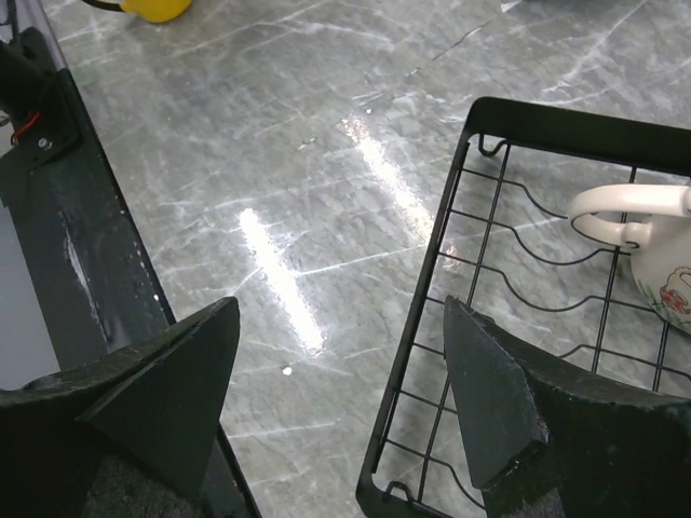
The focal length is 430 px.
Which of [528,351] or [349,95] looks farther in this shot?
[349,95]

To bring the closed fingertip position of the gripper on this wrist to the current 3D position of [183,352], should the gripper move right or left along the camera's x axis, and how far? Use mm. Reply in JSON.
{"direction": "left", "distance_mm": 36}

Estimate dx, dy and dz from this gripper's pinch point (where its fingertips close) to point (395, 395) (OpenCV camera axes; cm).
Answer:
(3.5, 8.0, 14.9)

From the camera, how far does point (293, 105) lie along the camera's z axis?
0.416 m

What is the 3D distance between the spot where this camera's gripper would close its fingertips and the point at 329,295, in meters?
0.211

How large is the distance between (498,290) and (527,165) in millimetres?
108

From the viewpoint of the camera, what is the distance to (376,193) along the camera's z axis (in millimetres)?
373

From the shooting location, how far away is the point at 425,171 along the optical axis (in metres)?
0.368

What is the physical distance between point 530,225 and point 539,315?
72 millimetres

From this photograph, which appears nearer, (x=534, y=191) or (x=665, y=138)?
(x=665, y=138)

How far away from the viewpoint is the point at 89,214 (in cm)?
43.6

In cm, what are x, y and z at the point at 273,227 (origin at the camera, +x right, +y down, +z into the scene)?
(-7.3, -2.7, 38.8)

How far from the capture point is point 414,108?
385 mm

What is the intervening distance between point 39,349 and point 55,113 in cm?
26.3

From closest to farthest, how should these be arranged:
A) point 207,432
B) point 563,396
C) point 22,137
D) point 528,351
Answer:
point 563,396 → point 528,351 → point 207,432 → point 22,137

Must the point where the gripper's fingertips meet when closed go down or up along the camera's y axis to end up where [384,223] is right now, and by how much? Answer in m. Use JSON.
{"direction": "up", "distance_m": 0.047}

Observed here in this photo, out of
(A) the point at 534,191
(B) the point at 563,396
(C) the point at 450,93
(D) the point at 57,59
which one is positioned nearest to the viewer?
(B) the point at 563,396

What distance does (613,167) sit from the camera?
0.333 metres

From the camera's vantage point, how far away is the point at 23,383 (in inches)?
15.85

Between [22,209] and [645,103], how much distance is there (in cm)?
61.5

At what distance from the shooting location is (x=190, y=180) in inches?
16.60

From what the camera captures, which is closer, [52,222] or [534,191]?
[534,191]

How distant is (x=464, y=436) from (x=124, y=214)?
41.7 centimetres

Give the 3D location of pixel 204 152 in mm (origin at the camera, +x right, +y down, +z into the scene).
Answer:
(-151, -105, 426)

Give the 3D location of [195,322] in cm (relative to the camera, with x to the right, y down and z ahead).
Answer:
(-4.4, 1.8, 11.8)

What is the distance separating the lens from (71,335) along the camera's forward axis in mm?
403

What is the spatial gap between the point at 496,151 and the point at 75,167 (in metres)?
0.435
